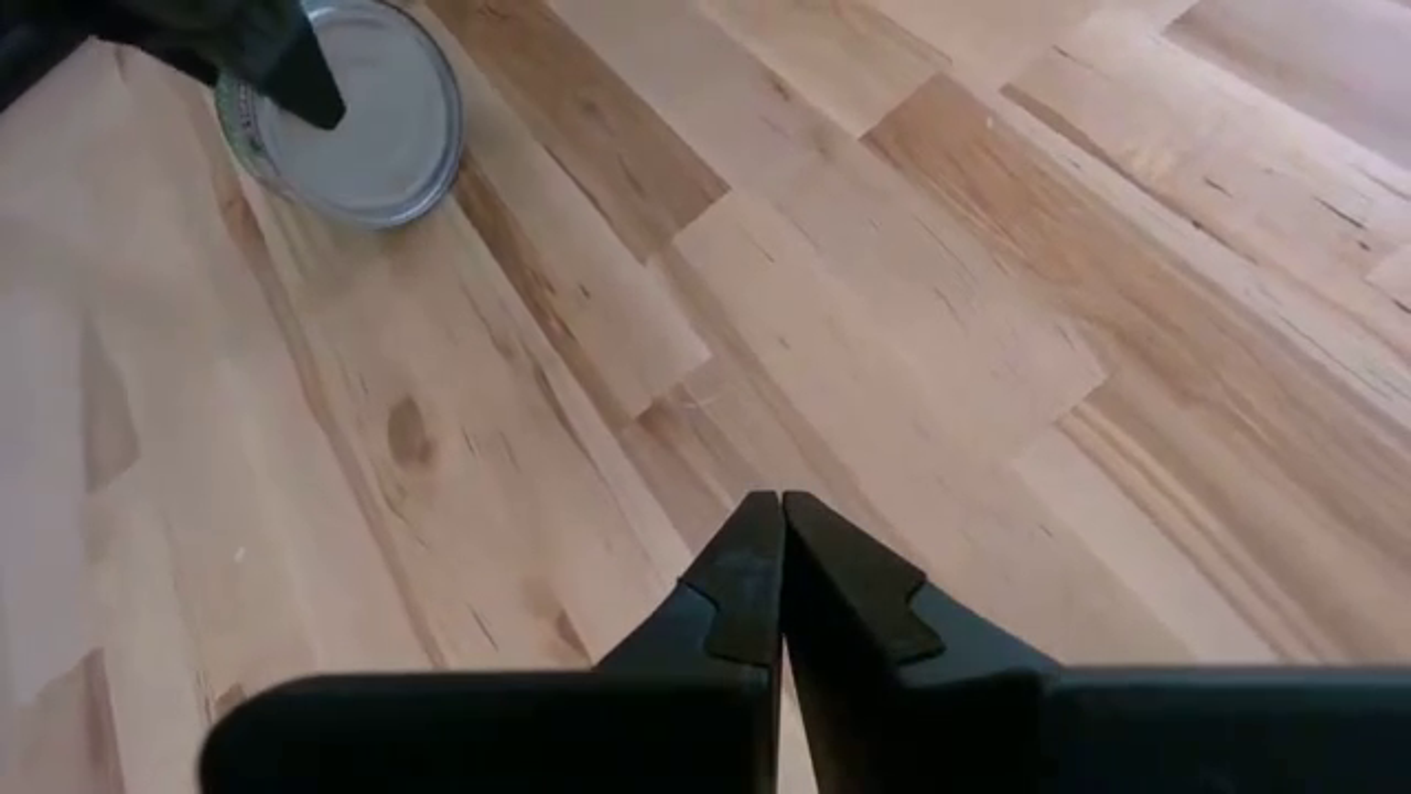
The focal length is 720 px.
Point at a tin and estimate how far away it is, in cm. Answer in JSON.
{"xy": [364, 168], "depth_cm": 28.2}
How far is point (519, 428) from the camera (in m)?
0.26
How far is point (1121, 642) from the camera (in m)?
0.18
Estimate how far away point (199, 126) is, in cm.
39.6
